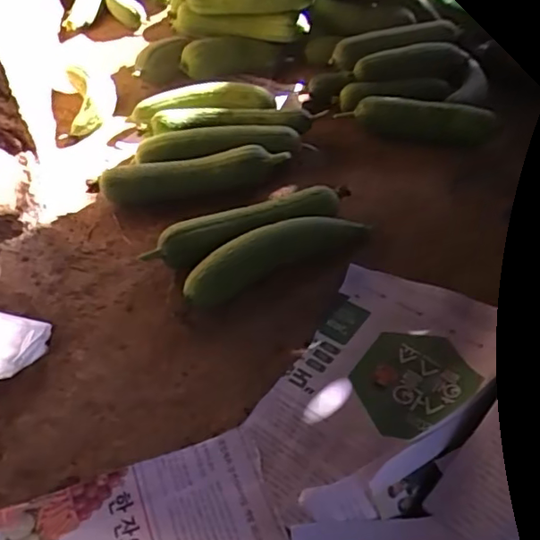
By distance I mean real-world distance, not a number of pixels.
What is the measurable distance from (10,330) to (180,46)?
0.534 m

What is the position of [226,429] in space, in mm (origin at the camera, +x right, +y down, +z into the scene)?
(-39, 145, 515)

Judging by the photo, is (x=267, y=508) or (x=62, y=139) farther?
(x=62, y=139)

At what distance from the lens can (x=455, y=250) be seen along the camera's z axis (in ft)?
2.122

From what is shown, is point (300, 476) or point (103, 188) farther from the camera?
point (103, 188)

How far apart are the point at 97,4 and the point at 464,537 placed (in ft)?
3.513

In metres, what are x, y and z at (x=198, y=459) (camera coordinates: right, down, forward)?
(-0.063, 0.165, 0.495)

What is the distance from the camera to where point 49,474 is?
0.491 meters

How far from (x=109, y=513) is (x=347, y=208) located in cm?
42.0

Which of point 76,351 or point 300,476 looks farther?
point 76,351

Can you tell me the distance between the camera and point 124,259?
0.667 metres

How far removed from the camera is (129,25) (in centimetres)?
102.8

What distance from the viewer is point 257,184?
0.738 meters

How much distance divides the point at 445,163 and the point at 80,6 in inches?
28.54

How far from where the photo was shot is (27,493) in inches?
18.89

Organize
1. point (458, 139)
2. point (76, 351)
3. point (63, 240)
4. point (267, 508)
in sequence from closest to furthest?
point (267, 508) < point (76, 351) < point (63, 240) < point (458, 139)

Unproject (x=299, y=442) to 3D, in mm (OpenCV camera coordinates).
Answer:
(26, 152, 504)

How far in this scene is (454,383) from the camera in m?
0.535

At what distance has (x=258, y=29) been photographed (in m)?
0.927

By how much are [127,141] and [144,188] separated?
136 mm

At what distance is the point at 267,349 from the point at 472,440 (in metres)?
0.209

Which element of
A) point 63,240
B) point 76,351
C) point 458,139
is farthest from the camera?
point 458,139

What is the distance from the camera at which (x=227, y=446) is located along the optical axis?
0.503 m
